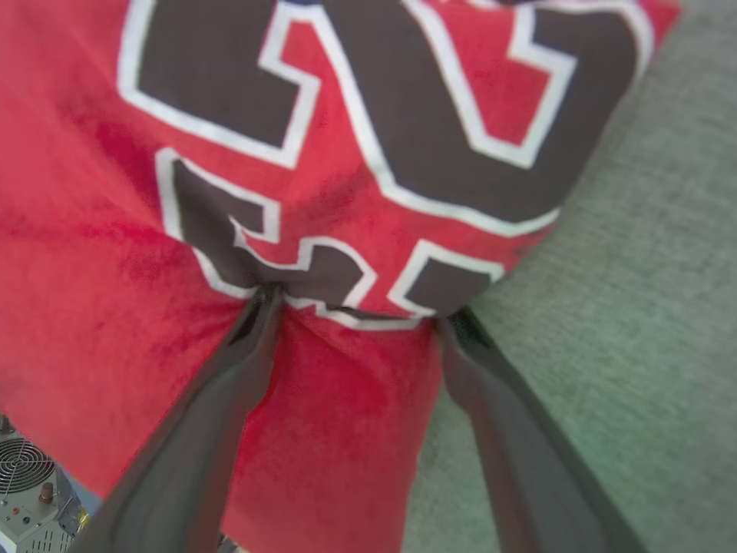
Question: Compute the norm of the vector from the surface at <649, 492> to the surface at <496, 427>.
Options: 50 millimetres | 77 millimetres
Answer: 50 millimetres

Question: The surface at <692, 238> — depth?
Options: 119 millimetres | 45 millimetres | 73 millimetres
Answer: 73 millimetres

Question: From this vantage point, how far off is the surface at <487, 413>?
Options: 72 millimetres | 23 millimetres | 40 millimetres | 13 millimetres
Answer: 72 millimetres

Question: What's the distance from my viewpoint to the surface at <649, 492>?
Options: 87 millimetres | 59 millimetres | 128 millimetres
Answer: 87 millimetres

